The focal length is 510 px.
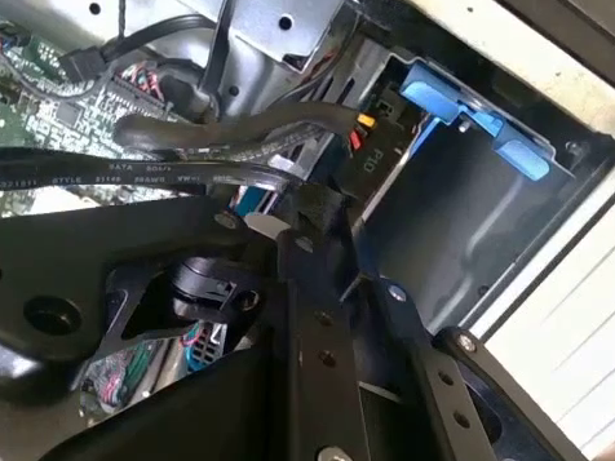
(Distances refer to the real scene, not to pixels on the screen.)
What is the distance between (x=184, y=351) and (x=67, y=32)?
17.9cm

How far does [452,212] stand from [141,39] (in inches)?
6.63

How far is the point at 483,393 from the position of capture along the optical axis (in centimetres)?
10.3

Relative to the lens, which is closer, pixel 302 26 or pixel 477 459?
pixel 477 459

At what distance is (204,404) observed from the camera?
73mm

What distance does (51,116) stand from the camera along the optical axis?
278 mm

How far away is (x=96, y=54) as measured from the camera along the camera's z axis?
24.2 centimetres

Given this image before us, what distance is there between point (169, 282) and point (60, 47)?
21.7 cm

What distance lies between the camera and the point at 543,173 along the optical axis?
0.481ft

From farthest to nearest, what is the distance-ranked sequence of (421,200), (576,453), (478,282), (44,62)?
(44,62) > (421,200) > (478,282) > (576,453)

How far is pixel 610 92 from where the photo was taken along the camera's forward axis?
130mm

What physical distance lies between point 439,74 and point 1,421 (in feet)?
0.42

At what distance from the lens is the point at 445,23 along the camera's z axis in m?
0.12

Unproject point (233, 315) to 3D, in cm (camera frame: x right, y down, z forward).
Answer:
(-1.7, 2.0, 11.6)

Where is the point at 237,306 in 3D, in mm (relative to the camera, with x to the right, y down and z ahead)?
(-16, 17, 115)

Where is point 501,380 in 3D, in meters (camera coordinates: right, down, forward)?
(0.040, 0.031, 0.105)

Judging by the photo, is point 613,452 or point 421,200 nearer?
point 421,200

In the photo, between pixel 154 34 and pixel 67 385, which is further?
pixel 154 34

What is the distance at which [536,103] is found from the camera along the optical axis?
0.474 ft

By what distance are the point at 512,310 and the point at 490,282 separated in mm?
13

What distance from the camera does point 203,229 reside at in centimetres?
10.7

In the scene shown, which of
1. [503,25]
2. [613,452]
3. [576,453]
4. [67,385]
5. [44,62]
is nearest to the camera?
[67,385]

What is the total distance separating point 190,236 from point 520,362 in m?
0.34
